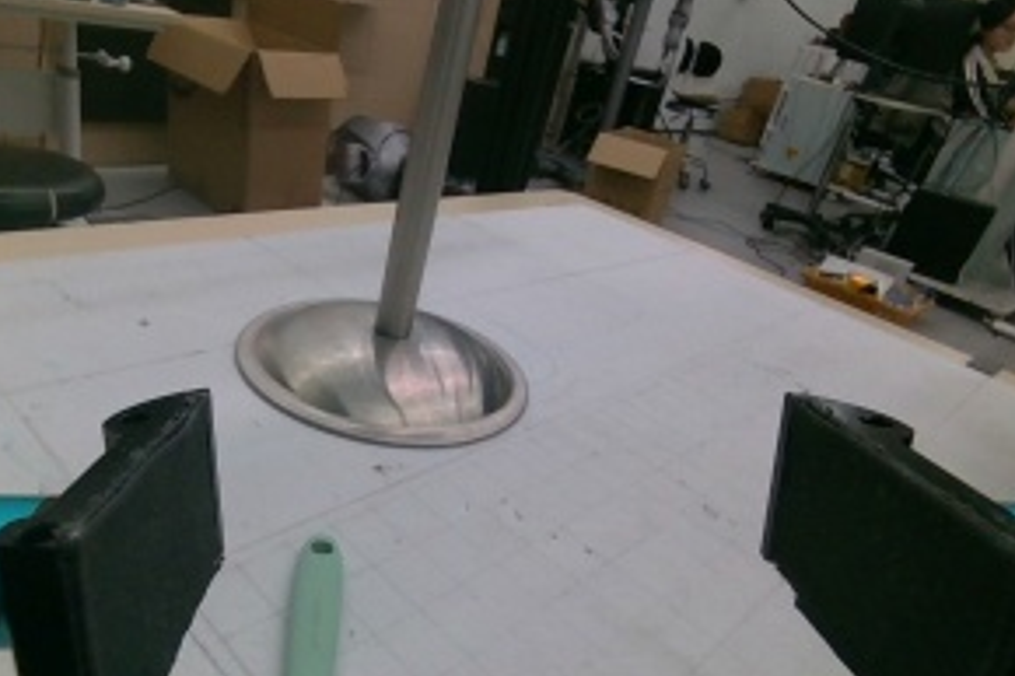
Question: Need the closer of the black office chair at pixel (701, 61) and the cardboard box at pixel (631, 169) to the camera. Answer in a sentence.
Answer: The cardboard box sits closer.

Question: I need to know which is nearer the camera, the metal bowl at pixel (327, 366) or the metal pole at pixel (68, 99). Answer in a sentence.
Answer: The metal bowl sits closer.

